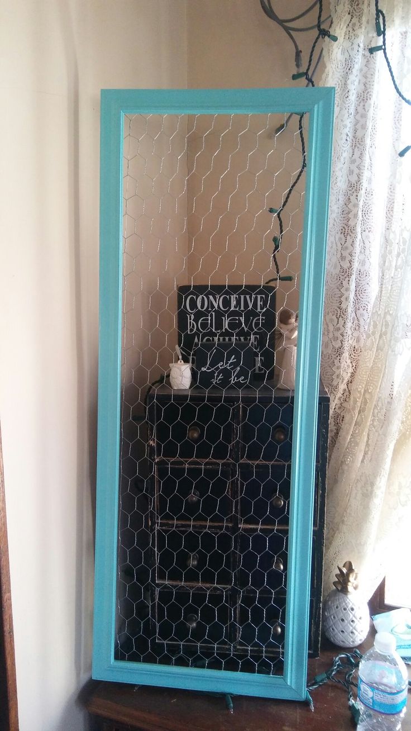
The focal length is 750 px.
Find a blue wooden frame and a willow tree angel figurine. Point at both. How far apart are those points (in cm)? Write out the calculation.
Blue wooden frame: pixel (303, 382), depth ≈ 111.2 cm
Willow tree angel figurine: pixel (287, 348), depth ≈ 120.3 cm
Gap in the image plane ≈ 5.5 cm
Depth gap = 120.3 − 111.2 = 9.1 cm
Distance = √(gap in the image plane² + depth gap²) = √(5.5² + 9.1²) = 10.6 cm
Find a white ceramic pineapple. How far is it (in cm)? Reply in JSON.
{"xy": [346, 610], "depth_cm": 124.7}
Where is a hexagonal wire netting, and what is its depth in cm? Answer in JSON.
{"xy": [215, 421], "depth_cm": 117.0}
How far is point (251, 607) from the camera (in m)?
1.21
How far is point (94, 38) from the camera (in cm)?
112.2
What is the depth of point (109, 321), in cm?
111.2
